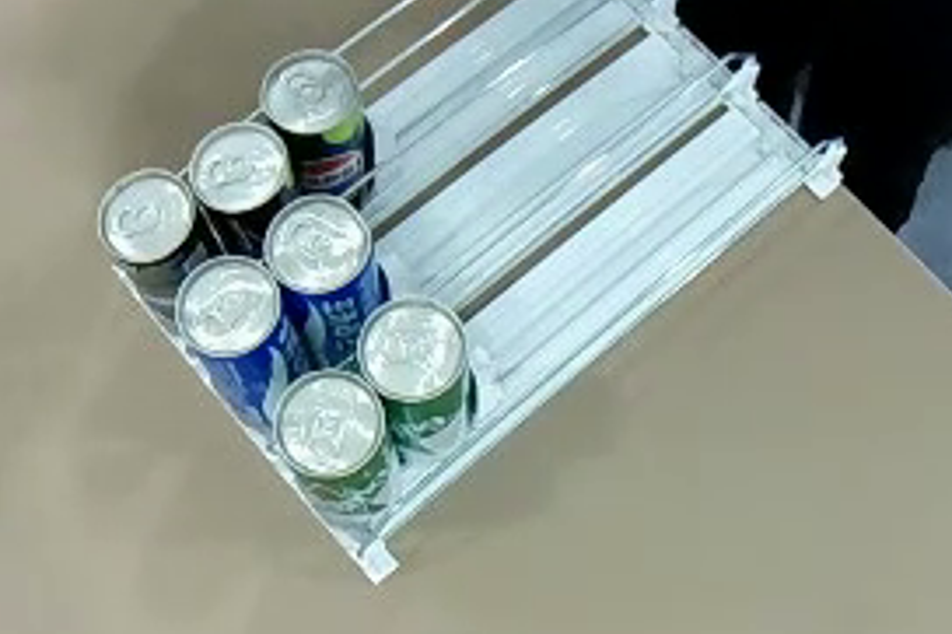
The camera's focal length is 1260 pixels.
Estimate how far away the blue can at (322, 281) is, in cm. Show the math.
Actual span ≈ 4.5 cm
Endpoints: (286, 294), (375, 264)
Apparent span = √((375 - 286)² + (294 - 264)²) = 94 px
Distance from the camera = focal length × actual span / apparent span = 1260 × 4.5 / 94 = 60.3 cm
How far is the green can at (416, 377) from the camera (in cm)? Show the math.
Actual span ≈ 4.4 cm
Endpoints: (380, 393), (466, 355)
Apparent span = √((466 - 380)² + (393 - 355)²) = 94 px
Distance from the camera = focal length × actual span / apparent span = 1260 × 4.4 / 94 = 59.0 cm
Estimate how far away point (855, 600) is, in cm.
70.6
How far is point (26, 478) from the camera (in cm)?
69.7
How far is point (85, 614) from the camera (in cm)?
67.7
